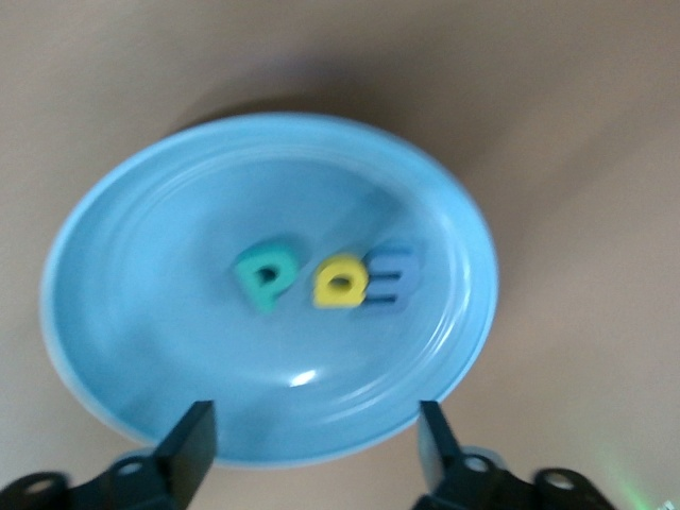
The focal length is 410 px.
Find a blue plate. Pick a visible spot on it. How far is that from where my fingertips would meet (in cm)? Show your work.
Where the fingertips would meet: at (317, 415), depth ~ 16.4 cm
Blue plate: at (154, 329), depth ~ 19.8 cm
Ahead = object depth - fingertip depth = 19.8 - 16.4 = 3.4 cm
Right of the fingertips ~ -8.1 cm
Down from the fingertips ~ -2.8 cm
Distance = sqrt(ahead**2 + right**2 + down**2) = sqrt(3.4**2 + (-8.1)**2 + (-2.8)**2) = 9.2 cm
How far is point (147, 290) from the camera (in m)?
0.187
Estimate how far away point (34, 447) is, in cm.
23.3
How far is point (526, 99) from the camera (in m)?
0.174
